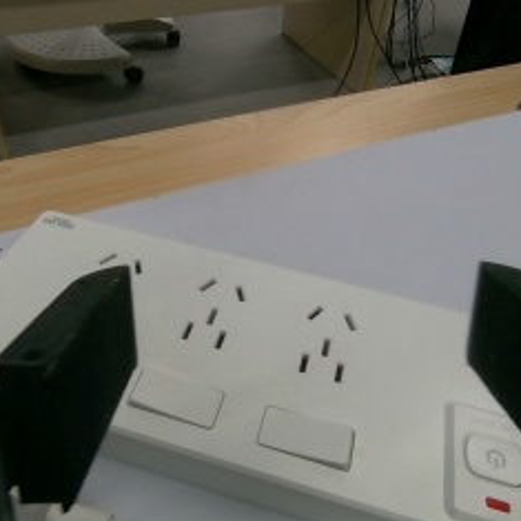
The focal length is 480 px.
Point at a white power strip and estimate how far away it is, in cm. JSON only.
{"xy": [307, 402], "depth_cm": 16.1}
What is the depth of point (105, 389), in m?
0.087
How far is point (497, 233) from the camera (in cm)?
26.4
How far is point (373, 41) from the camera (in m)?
1.494
